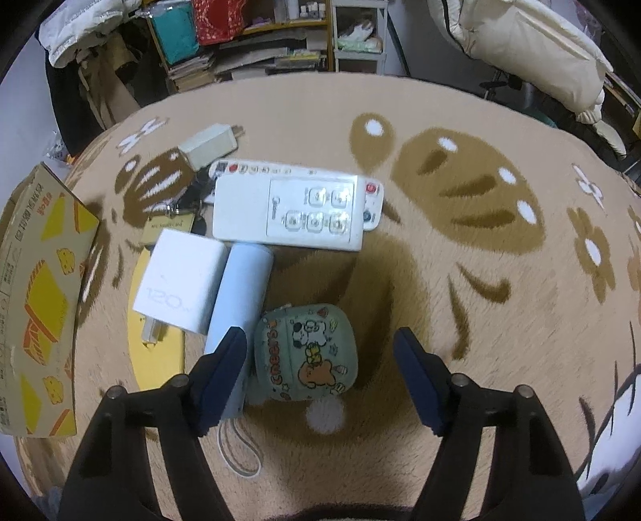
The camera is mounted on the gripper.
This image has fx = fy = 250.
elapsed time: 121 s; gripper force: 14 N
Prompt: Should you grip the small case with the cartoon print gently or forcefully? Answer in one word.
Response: Gently

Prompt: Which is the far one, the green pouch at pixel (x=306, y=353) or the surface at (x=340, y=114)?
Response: The more distant is the surface at (x=340, y=114).

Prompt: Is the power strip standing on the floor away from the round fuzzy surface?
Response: No, the power strip is lying on the round fuzzy surface.

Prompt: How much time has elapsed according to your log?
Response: The elapsed time is 121 s.

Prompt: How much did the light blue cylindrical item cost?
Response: I can't tell its price.

